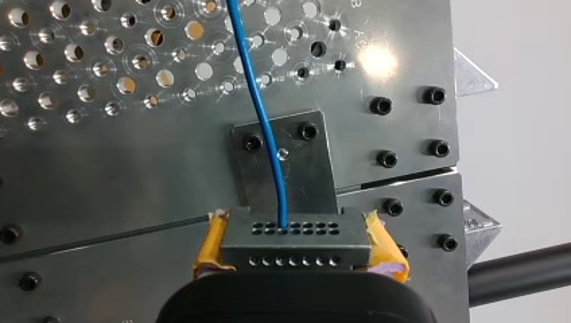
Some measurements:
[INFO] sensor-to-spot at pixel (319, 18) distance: 21 centimetres
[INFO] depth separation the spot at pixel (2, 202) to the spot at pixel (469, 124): 5 centimetres
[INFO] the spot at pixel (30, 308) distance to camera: 24 centimetres
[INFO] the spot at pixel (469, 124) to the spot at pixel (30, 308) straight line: 29 centimetres
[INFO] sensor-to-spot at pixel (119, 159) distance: 22 centimetres
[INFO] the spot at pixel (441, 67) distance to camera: 22 centimetres
